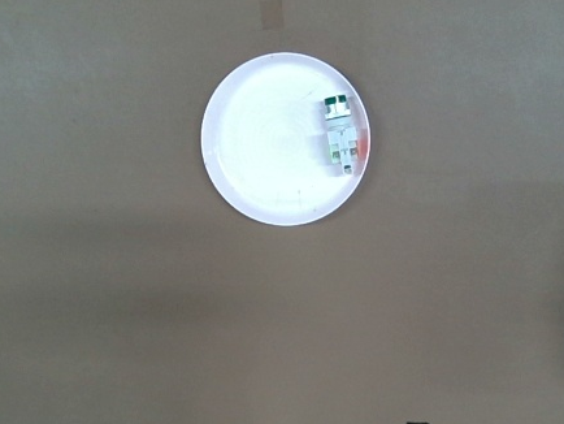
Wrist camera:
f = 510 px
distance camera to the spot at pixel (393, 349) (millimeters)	604
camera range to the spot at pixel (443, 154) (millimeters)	562
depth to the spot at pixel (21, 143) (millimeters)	601
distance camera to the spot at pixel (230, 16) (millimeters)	558
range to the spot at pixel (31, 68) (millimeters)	586
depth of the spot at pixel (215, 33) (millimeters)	562
